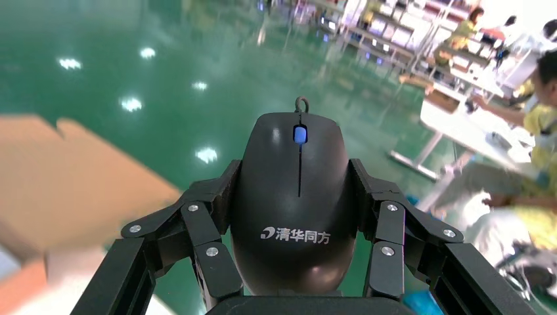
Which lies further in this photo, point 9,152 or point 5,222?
point 9,152

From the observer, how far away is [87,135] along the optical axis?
1.663 ft

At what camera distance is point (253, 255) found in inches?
4.83

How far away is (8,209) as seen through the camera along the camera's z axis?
0.320 meters

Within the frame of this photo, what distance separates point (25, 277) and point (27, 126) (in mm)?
282

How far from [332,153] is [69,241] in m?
0.330

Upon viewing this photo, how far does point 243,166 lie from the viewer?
146 millimetres

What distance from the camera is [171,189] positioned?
0.477m

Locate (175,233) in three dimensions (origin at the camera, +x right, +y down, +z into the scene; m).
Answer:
(-0.038, 0.027, 0.105)

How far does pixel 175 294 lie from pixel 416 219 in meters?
0.373

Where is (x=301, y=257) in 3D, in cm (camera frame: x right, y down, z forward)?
(0.9, 4.0, 11.8)

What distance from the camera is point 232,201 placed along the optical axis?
0.459ft

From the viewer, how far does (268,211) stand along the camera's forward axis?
0.124 metres

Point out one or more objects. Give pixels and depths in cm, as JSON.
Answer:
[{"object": "black mouse", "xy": [298, 216], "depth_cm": 12.2}]

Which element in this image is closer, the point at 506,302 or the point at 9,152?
the point at 506,302

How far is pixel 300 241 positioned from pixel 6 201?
0.384 metres

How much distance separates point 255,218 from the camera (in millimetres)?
126
